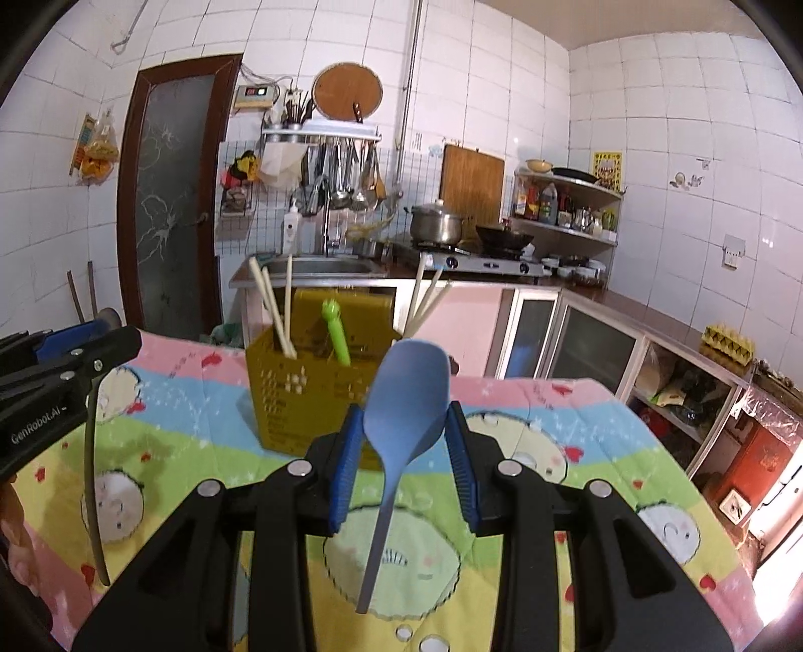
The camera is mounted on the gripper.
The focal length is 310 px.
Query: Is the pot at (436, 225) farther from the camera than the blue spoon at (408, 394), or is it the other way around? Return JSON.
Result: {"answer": "pot"}
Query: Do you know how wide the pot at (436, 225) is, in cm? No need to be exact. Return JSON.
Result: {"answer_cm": 23}
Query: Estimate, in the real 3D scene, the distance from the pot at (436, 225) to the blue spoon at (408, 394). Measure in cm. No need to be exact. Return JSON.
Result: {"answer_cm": 130}
